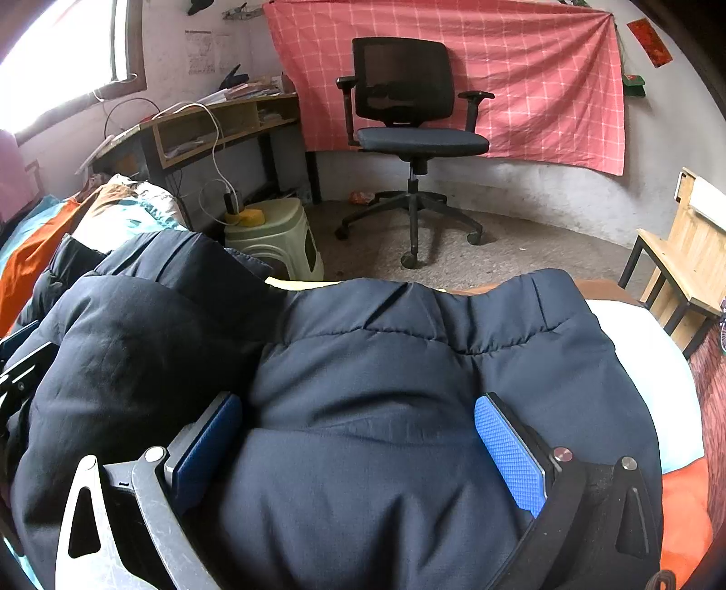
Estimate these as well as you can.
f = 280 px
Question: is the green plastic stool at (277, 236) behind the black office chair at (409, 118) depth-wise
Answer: Nope

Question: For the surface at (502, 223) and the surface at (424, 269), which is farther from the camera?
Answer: The surface at (502, 223)

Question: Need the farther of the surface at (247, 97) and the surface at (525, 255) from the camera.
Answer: The surface at (525, 255)

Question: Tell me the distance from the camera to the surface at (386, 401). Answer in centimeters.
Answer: 10.6 cm

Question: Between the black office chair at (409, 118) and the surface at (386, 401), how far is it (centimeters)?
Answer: 135.2 cm

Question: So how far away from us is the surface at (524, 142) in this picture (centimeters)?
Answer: 103.9 cm

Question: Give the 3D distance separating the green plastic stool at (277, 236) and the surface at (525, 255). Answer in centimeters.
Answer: 106.4 cm

